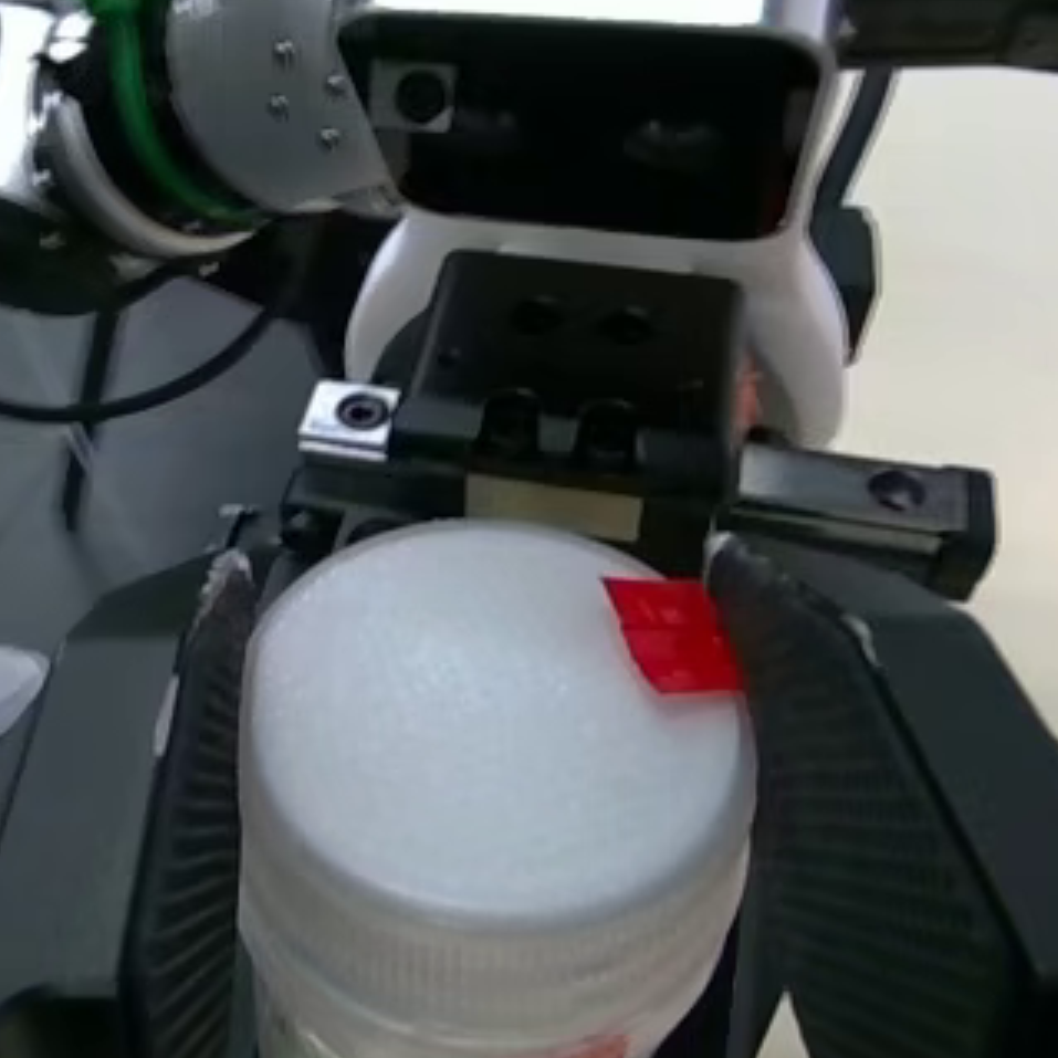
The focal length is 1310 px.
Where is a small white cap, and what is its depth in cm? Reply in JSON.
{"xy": [495, 837], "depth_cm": 8.5}
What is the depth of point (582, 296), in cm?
13.8
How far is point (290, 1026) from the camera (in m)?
0.100
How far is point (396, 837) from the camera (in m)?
0.085
